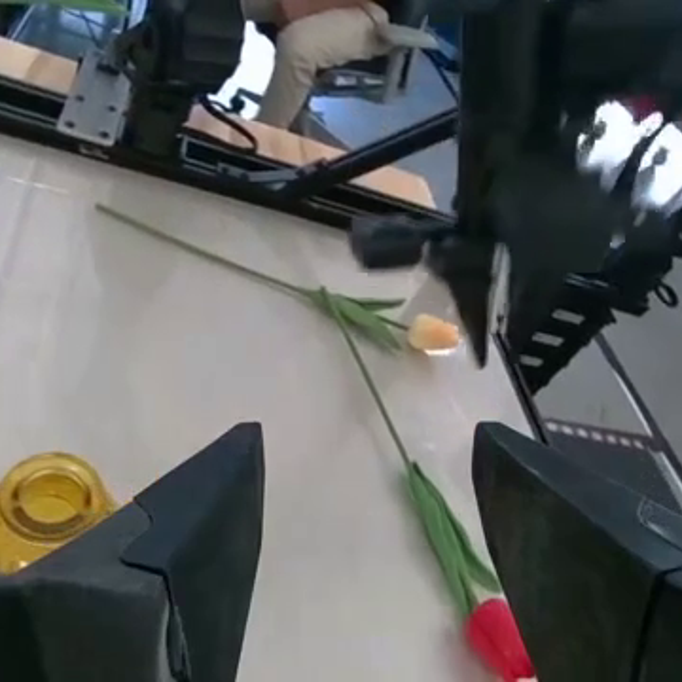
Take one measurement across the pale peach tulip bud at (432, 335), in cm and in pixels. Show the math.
Actual span ≈ 5.0 cm
Edges: (410, 327), (458, 346)
Apparent span = √((458 − 410)² + (346 − 327)²) = 52 px
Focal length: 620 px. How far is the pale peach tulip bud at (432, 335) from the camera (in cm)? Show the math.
Depth = focal length × actual span / apparent span = 620 × 5.0 / 52 = 59.6 cm
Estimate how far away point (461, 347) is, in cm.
60.8
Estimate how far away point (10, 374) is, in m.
0.386
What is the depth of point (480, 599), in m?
0.407
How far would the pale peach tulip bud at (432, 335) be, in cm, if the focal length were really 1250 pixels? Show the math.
Depth = focal length × actual span / apparent span = 1250 × 5.0 / 52 = 120.2 cm
